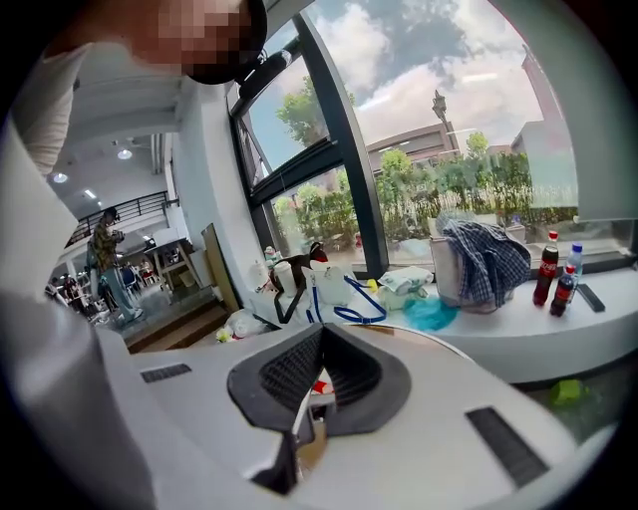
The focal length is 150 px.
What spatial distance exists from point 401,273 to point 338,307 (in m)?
0.280

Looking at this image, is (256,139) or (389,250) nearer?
(389,250)

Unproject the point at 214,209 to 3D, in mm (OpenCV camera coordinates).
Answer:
(-837, -322, 989)

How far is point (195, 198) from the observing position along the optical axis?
52.04 inches

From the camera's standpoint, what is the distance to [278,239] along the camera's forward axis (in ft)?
4.328

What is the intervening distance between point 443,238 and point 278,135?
112.6 centimetres

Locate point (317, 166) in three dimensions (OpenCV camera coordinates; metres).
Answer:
(-0.032, -0.429, 0.702)

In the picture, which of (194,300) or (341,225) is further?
(194,300)

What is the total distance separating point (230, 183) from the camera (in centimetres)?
99.9

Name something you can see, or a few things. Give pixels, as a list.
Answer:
- white window ledge (517, 328)

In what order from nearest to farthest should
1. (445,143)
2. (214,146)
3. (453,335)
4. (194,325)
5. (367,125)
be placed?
(453,335) < (445,143) < (367,125) < (214,146) < (194,325)

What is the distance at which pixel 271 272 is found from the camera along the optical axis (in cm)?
87.8

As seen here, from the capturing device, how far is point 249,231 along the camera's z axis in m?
1.126

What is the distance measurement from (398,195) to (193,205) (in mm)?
2140

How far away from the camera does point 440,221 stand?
581 millimetres

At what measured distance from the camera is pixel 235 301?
1323 millimetres

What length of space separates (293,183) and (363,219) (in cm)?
50.1

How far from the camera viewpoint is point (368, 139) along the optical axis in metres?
0.575
